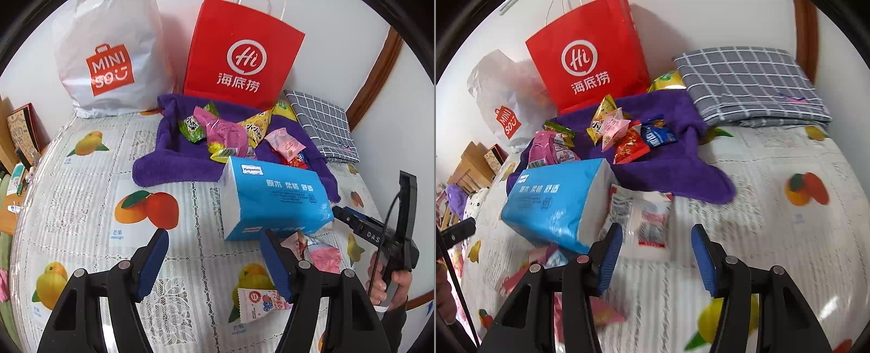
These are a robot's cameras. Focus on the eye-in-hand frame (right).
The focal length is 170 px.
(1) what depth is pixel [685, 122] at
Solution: It's roughly 20.5 centimetres from the lens.
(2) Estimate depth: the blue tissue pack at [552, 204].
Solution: Estimated at 13.3 centimetres.
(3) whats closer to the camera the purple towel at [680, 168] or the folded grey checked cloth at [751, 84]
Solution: Pretty sure it's the purple towel.
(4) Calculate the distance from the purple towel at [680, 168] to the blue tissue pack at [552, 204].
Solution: Best guess: 12.8 centimetres.
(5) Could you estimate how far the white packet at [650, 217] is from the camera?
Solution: Roughly 15.0 centimetres.
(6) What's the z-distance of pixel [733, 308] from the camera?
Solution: 4.3 centimetres from the camera.
